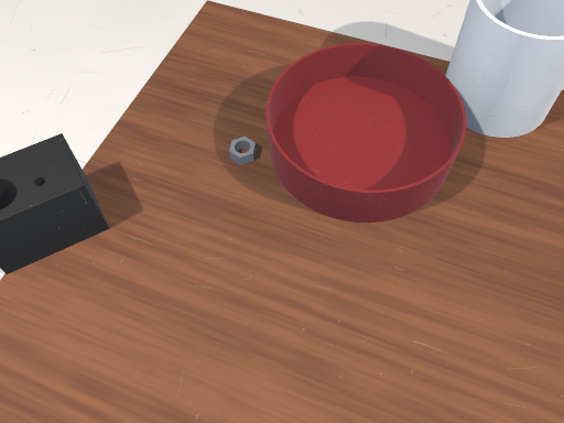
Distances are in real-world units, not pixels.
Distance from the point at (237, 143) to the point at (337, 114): 74 mm
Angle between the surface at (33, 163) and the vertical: 90°
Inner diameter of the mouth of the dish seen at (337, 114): 122 mm
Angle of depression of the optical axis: 58°
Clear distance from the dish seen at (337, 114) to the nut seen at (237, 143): 9 mm
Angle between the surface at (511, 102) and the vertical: 0°
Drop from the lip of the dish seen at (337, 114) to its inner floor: 29 mm
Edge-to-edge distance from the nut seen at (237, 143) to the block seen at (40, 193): 91 mm
